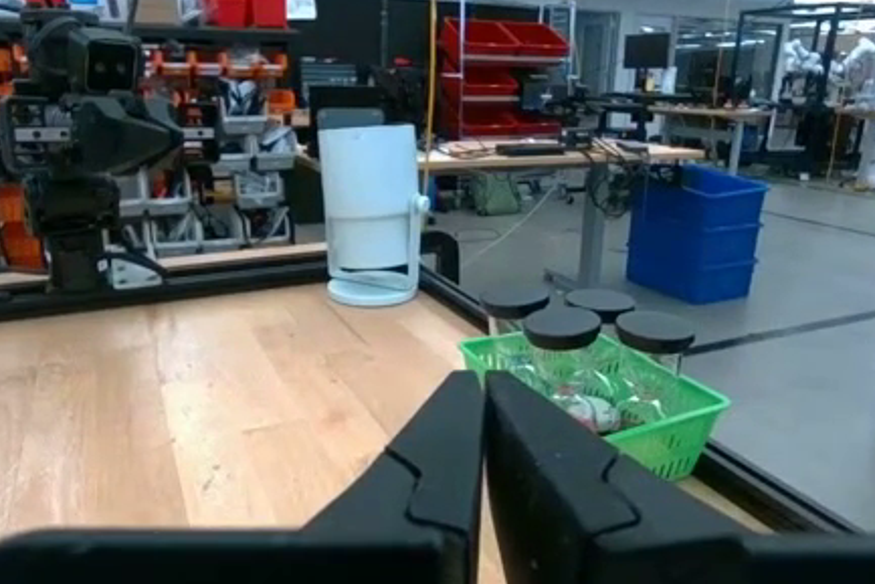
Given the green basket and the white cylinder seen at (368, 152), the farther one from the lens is the white cylinder.
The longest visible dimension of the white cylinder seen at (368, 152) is 146 millimetres.
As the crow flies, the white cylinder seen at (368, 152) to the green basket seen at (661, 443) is 412 millimetres.
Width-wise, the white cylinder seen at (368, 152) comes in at 98 millimetres.
